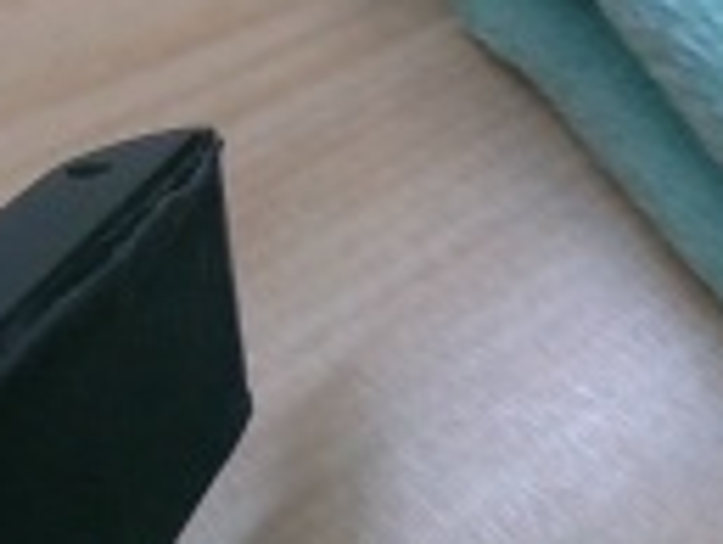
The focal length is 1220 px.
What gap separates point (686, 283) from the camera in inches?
4.82

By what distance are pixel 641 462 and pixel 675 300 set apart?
0.057ft

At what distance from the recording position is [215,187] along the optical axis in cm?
9.8

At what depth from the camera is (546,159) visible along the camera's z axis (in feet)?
0.43

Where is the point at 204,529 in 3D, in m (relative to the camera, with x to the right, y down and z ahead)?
(-0.014, 0.024, 0.122)

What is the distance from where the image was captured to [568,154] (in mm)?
131

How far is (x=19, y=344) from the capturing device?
0.250ft

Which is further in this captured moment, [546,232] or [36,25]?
[36,25]

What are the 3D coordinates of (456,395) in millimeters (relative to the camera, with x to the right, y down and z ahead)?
(10, 12, 122)

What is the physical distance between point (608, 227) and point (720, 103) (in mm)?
21

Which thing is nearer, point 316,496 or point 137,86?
point 316,496

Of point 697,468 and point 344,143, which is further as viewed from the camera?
point 344,143

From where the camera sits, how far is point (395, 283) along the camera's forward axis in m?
0.13

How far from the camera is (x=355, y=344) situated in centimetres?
12.7

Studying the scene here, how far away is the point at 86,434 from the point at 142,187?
19 mm

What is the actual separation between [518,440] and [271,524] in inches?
0.96

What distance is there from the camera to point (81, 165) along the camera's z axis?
0.316ft

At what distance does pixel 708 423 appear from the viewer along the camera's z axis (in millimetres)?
116

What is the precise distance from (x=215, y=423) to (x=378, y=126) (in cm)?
4.8

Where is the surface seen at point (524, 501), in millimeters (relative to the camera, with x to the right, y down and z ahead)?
(16, 22, 117)
